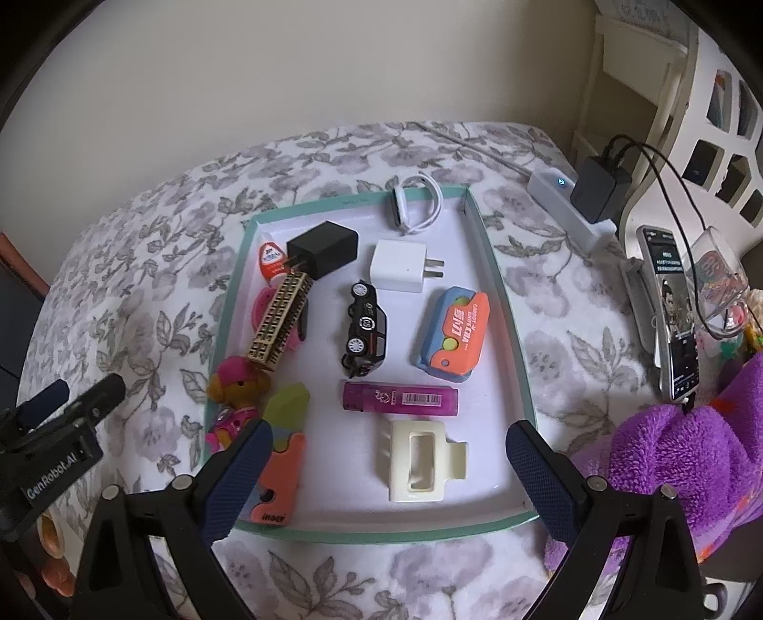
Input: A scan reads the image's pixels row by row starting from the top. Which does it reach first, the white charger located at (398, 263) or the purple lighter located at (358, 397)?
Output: the white charger
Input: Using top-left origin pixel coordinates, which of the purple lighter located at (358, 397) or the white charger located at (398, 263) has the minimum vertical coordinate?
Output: the white charger
